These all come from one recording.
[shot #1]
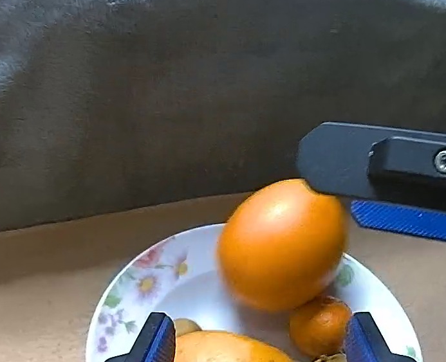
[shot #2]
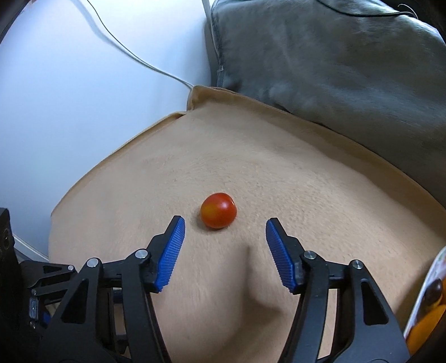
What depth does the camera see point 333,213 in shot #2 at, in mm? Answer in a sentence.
The estimated depth of point 333,213 in shot #2 from the camera is 137 mm.

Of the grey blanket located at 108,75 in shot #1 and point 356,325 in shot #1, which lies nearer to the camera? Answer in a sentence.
Checking the grey blanket located at 108,75 in shot #1 against point 356,325 in shot #1, the one with less depth is point 356,325 in shot #1.

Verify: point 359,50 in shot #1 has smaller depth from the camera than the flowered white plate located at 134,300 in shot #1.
No.

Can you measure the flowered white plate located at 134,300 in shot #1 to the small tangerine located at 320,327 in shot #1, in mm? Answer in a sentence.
The real-world distance between the flowered white plate located at 134,300 in shot #1 and the small tangerine located at 320,327 in shot #1 is approximately 103 mm.

